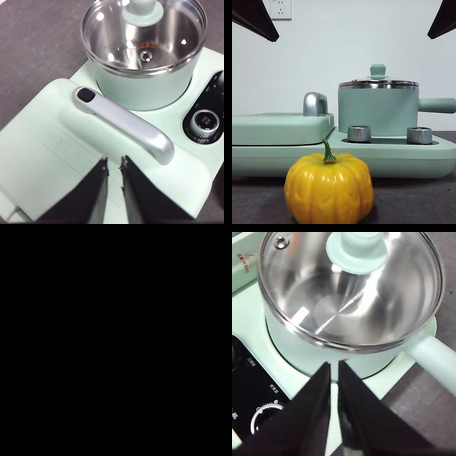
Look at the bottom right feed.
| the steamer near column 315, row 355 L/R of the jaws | Left |
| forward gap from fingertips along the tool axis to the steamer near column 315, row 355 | 9.3 centimeters |
